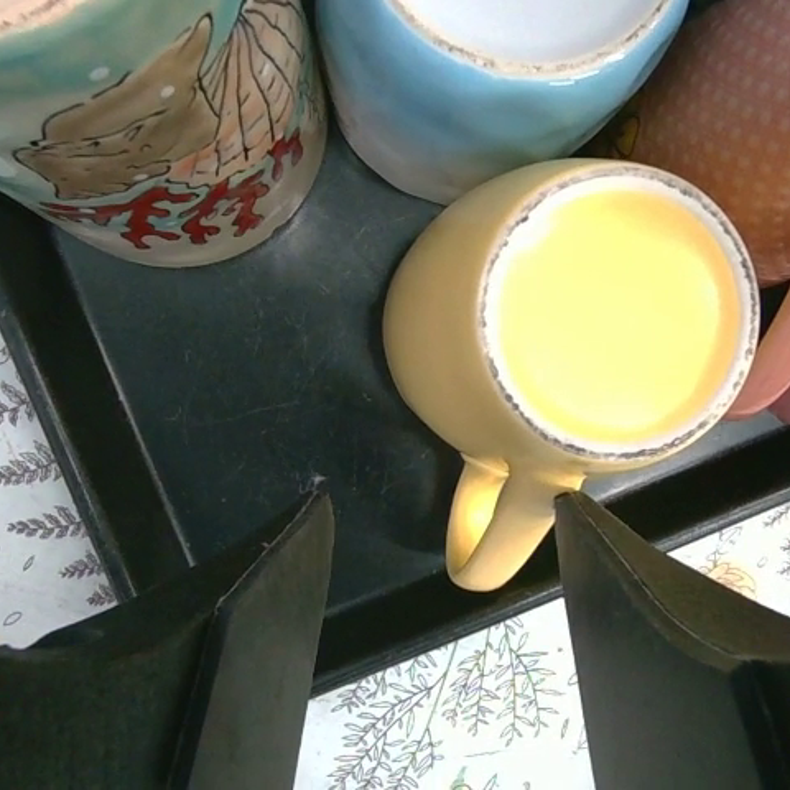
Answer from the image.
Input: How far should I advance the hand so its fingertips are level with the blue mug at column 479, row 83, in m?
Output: approximately 0.057m
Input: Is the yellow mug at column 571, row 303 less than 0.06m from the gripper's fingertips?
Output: yes
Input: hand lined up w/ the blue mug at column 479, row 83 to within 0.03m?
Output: no
